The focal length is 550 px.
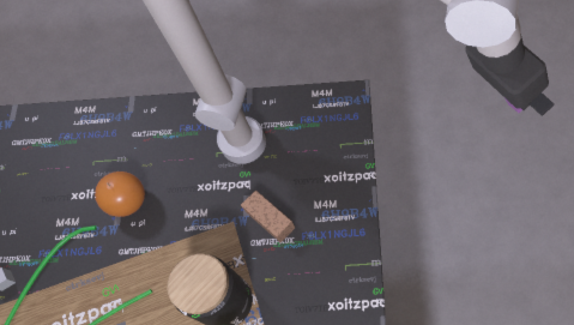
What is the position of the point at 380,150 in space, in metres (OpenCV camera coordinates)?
(0.286, -0.037, 1.669)

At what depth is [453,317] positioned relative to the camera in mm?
1421

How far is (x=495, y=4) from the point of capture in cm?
43.0

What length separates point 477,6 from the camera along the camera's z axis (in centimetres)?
43.8

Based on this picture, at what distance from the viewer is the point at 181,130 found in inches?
40.34

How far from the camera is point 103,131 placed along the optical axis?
105.1cm

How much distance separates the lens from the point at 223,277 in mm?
748

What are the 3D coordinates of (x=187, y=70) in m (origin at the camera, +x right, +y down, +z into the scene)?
(-0.126, -0.119, 0.758)

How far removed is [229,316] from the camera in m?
0.795

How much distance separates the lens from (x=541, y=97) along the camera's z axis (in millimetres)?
568

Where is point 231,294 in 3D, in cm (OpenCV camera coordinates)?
(-7.3, 17.9, 76.1)

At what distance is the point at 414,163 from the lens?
64.22 inches
